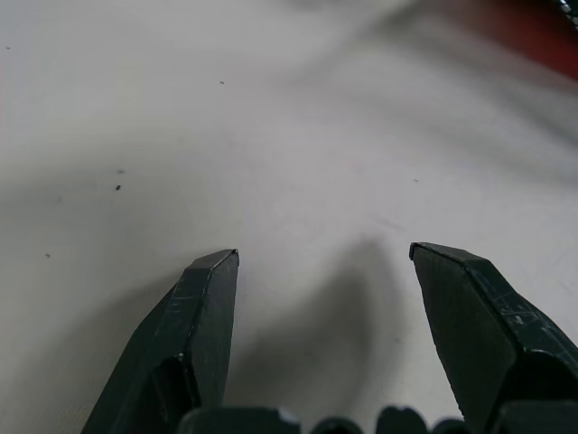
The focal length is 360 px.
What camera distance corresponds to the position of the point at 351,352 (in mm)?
105

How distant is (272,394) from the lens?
0.096 m

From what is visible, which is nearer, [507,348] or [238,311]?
[507,348]

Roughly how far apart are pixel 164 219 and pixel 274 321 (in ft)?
0.156

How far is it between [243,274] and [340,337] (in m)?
0.035

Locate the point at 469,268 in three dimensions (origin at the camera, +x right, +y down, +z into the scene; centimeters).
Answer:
(3.9, 1.1, 7.7)

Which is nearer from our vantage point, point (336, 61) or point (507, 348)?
point (507, 348)

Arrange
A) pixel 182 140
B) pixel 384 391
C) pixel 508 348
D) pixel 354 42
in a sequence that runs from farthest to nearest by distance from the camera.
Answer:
pixel 354 42 → pixel 182 140 → pixel 384 391 → pixel 508 348

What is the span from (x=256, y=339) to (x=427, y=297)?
0.049m

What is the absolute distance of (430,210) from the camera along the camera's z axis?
0.438 ft

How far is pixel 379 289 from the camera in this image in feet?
0.379

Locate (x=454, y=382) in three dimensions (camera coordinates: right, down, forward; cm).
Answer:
(3.7, 3.7, 7.9)

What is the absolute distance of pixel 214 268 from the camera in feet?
0.280

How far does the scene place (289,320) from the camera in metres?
0.106

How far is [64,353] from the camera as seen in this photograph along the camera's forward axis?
0.090 m

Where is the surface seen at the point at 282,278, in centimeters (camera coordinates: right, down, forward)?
(-0.2, 1.9, 11.2)

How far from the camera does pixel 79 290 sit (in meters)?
0.099

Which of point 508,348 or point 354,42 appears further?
point 354,42

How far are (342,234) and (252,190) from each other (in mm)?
35

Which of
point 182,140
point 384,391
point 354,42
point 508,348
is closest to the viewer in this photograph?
point 508,348

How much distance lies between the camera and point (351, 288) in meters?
0.114

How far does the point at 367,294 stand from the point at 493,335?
0.162 feet

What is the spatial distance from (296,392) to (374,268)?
46 millimetres
